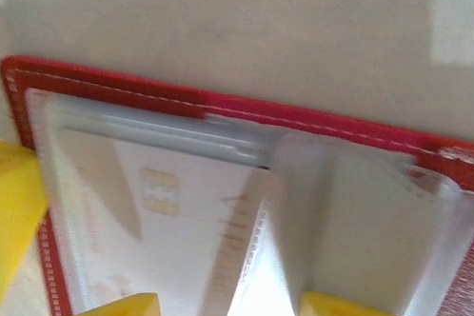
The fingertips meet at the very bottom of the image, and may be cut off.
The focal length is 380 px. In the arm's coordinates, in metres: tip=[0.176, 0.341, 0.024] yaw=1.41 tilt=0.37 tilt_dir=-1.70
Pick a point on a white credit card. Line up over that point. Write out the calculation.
White credit card: pixel (163, 219)
Where the gripper would land: (236, 295)
Error right in the picture ≈ -0.018 m
Error up in the picture ≈ 0.020 m
Picture right, in the arm's axes = (cos(yaw), sin(yaw)) = (cos(1.41), sin(1.41)) = (0.160, 0.987)
Picture up, in the arm's axes = (-sin(yaw), cos(yaw)) = (-0.987, 0.160)
Move = error right · picture right + error up · picture up = -0.018 · (0.160, 0.987) + 0.020 · (-0.987, 0.160) = (-0.023, -0.015) m
Goal = tip + move = (0.176, 0.341) + (-0.023, -0.015) = (0.153, 0.326) m
Length of the move = √((-0.023)² + (-0.015)²) = 0.027 m
Lined up before moving (within 0.02 m)? 0.027 ≥ 0.02, so no
